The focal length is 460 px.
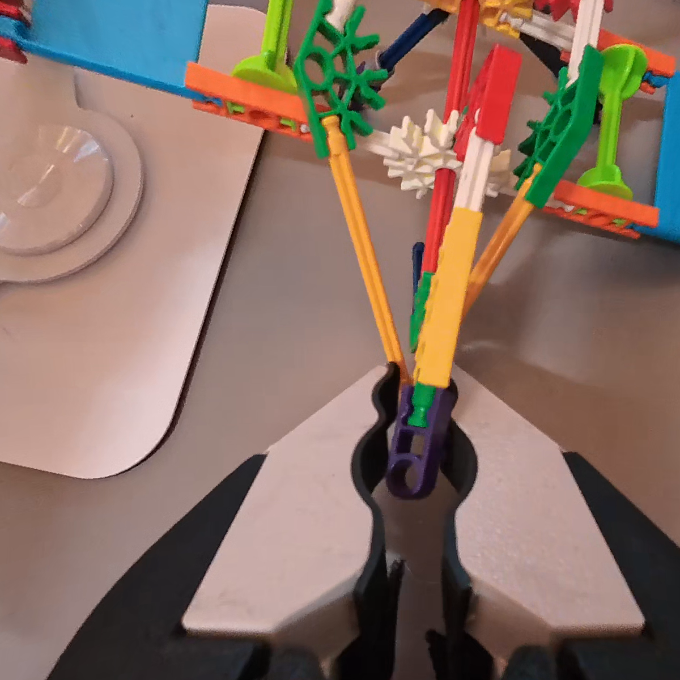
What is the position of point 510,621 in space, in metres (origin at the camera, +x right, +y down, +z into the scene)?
(0.024, 0.040, 0.057)

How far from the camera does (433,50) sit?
227mm

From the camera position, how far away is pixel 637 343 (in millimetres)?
155

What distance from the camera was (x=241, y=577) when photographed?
68 mm

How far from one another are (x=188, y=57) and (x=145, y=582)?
0.133 meters

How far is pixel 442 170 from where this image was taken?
14.0 centimetres

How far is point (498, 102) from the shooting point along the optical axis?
102 mm

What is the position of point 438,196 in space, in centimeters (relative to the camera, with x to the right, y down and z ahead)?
(3.1, -4.1, 14.0)

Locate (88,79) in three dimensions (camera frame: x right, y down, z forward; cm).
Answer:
(-11.3, -11.7, 26.2)

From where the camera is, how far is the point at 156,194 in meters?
0.228

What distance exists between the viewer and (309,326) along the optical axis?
0.190m

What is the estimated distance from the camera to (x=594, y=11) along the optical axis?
0.122 meters

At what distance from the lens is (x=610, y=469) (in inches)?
5.52
